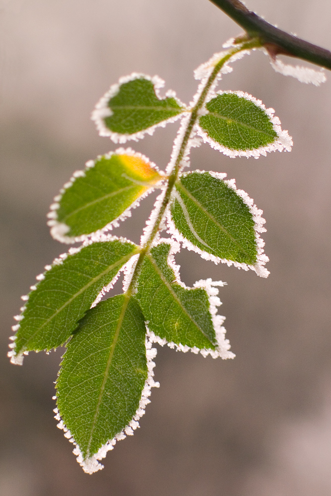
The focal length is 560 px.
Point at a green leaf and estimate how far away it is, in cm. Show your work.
Position in the image: (103, 378)
Edges: (86, 470), (120, 294)
Apparent size = sqrt((120 - 86)^2 + (470 - 294)^2) = 179 px
Actual size ≈ 2.5 cm
Distance = focal length * actual size / apparent size = 560 * 2.5 / 179 = 7.8 cm
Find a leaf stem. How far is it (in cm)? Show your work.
Position in the image: (182, 155)
Edges: (126, 293), (249, 39)
Apparent size = sqrt((249 - 126)^2 + (293 - 39)^2) = 282 px
Actual size ≈ 4.2 cm
Distance = focal length * actual size / apparent size = 560 * 4.2 / 282 = 8.3 cm
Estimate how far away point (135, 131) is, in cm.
7.7
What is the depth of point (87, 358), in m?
0.080
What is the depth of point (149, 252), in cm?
8.4
